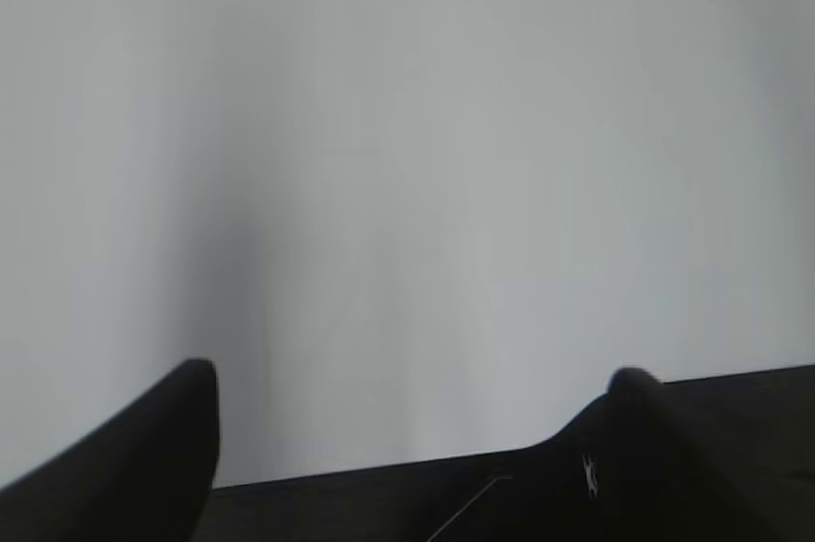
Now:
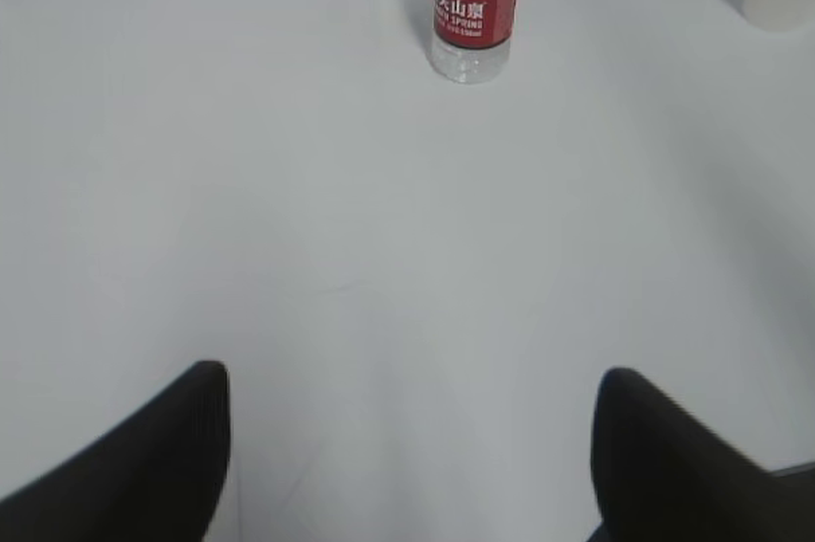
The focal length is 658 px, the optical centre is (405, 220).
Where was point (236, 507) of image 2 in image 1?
[263, 364]
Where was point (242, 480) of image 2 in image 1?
[268, 341]
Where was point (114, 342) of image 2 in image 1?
[137, 192]
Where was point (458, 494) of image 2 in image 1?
[463, 370]
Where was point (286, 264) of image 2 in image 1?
[308, 122]
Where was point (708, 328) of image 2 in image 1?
[725, 230]
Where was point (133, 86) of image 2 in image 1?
out of view
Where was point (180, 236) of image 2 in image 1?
[195, 76]
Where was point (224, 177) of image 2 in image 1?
[240, 5]
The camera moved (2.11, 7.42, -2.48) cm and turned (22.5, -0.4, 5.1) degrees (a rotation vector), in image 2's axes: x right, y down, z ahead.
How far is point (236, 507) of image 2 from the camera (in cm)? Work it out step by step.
In image 1: (263, 364)
Lens distortion: small
With the camera's turn undone = (263, 364) rotated by (-22.5, 0.4, -5.1) degrees = (270, 693)
Parallax in y = 693 - 507 = 186 px
Pixels from centre = 693 - 220 = 473 px
Depth = (focal length · move down - pixels from centre · move ahead) / parallax = (658 · 7.42 - 473 · (-2.48)) / 186 = (4882.36 - (-1173.04)) / 186 = 6055.4 / 186 = 32.6 cm
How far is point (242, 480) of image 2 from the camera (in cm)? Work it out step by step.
In image 1: (268, 341)
Lens distortion: small
With the camera's turn undone = (268, 341) rotated by (-22.5, 0.4, -5.1) degrees = (275, 660)
Parallax in y = 660 - 480 = 180 px
Pixels from centre = 660 - 220 = 440 px
Depth = (focal length · move down - pixels from centre · move ahead) / parallax = (658 · 7.42 - 440 · (-2.48)) / 180 = (4882.36 - (-1091.2)) / 180 = 5973.56 / 180 = 33.2 cm
